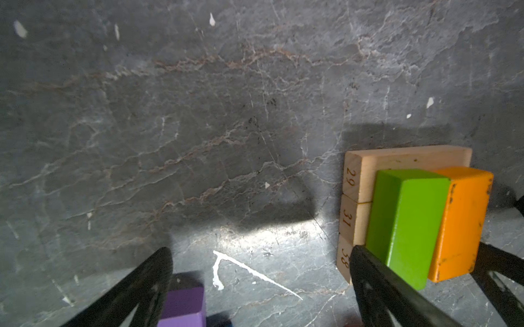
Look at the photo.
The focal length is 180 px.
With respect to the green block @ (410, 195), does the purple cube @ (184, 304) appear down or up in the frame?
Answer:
down
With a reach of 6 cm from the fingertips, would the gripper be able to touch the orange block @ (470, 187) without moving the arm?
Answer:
Nope.
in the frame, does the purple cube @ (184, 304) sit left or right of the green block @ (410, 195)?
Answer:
left
